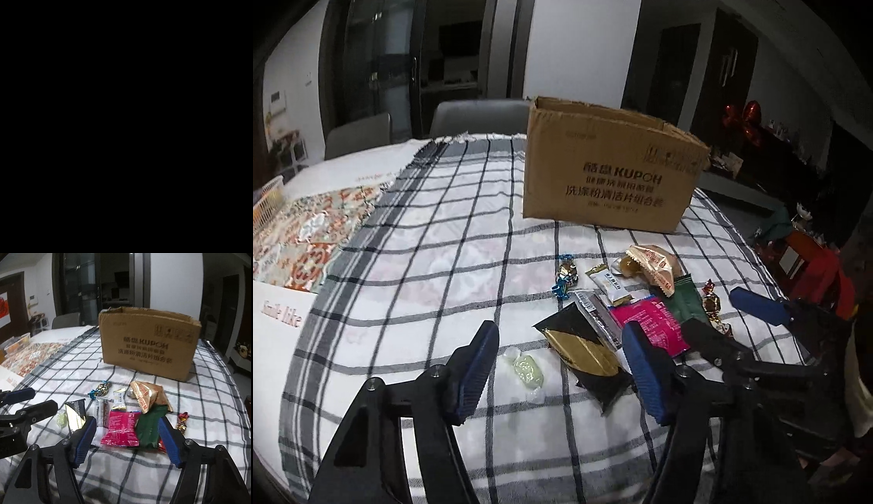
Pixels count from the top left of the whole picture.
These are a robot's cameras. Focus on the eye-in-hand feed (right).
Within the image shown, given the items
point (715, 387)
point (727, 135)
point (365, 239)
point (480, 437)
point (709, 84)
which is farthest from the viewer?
point (727, 135)

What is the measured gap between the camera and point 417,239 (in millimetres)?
269

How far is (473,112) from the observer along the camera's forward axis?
601 millimetres

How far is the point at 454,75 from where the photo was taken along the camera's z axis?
238.1 centimetres

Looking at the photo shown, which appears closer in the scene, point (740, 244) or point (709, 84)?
point (740, 244)

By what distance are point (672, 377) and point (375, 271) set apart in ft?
0.994

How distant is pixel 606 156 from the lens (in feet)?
0.816

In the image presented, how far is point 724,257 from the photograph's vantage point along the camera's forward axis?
0.328 meters

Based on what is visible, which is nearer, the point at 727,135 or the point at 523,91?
the point at 523,91

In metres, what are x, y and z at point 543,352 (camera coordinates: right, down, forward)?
(-0.014, 0.076, 0.193)

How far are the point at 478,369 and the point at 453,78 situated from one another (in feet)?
12.780

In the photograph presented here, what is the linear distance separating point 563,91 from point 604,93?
24.3 centimetres

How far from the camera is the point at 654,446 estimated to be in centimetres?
13.8

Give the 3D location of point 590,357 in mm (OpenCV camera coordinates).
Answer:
(22, 70, 167)

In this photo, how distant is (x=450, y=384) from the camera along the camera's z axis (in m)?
0.071

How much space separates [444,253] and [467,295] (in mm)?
69

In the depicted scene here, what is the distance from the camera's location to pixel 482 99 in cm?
60.9
